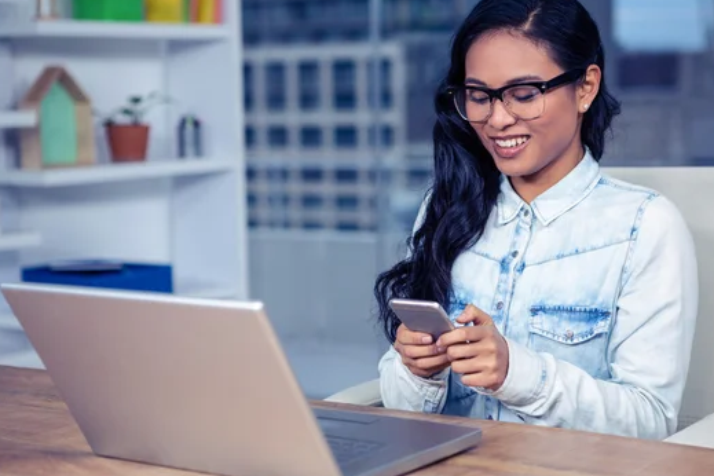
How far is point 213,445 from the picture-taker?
112 cm

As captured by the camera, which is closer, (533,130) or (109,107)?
(533,130)

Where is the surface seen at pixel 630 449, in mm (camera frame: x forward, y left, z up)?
(1171, -262, -202)

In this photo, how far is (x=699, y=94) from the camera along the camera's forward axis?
5337mm

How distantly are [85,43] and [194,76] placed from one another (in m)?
0.33

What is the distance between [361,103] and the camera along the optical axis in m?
6.19

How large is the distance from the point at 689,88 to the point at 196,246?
109 inches

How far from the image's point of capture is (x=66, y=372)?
1193mm

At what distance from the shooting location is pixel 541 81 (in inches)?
63.1

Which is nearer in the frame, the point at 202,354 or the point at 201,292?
the point at 202,354

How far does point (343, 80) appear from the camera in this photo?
6170 millimetres

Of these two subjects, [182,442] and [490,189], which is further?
[490,189]

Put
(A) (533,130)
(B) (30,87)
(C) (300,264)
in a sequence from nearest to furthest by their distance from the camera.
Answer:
(A) (533,130)
(B) (30,87)
(C) (300,264)

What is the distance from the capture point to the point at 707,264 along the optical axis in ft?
5.72

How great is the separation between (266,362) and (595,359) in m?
0.73

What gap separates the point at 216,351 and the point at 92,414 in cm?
23

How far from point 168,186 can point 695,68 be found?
2.70 meters

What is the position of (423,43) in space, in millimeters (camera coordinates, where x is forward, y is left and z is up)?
(6003, -324, 955)

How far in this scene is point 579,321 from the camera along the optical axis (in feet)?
5.32

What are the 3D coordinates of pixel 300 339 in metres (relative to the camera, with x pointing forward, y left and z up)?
(5.68, 0.26, -0.47)

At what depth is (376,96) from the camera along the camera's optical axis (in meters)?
4.53

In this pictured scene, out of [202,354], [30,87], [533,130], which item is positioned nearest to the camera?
[202,354]

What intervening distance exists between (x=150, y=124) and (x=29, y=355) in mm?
835
